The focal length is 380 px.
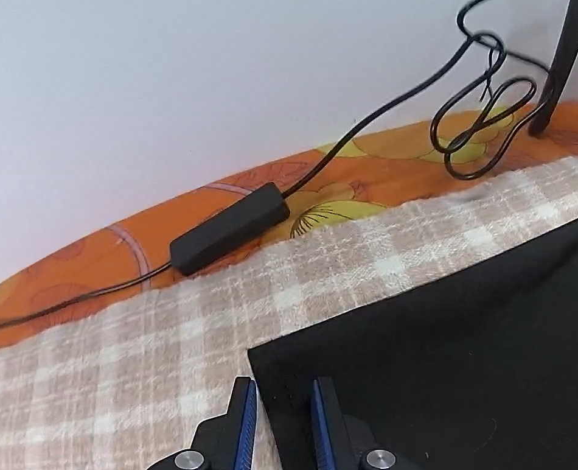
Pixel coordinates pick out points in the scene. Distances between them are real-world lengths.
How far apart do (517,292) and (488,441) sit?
6.7 cm

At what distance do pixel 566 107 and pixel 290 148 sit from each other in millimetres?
252

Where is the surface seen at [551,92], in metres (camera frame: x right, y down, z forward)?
(0.186, -0.111, 0.208)

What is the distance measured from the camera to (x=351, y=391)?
0.130 meters

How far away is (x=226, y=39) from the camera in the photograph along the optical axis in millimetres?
191

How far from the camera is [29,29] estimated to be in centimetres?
15.1

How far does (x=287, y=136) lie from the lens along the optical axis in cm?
24.3

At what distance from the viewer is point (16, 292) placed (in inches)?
9.38

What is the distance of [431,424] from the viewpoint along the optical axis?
4.46 inches

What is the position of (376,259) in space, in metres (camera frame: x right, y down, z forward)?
(0.042, 0.011, 0.178)

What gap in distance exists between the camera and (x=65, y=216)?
237mm

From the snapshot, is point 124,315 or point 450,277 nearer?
point 450,277

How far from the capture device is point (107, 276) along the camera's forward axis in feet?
0.719

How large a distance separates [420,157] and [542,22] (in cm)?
16.8

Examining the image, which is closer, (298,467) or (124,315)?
(298,467)

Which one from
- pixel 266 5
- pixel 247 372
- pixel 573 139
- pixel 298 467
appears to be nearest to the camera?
pixel 298 467

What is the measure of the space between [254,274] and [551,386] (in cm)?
14.8

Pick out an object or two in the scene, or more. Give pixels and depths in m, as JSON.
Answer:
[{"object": "blanket", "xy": [95, 411], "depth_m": 0.153}]
